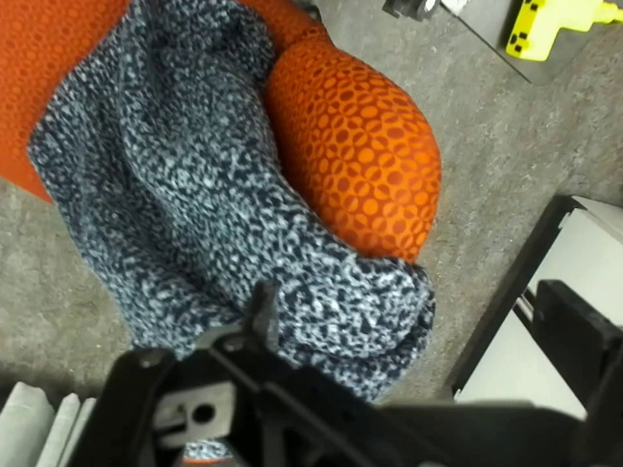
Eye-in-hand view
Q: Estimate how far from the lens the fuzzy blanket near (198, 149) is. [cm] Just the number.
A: 45.9
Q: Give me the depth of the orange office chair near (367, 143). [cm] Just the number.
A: 39.0
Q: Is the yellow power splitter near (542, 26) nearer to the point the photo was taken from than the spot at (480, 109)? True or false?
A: true
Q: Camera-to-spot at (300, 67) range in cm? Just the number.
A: 49.6
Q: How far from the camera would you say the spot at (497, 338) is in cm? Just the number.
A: 172.5
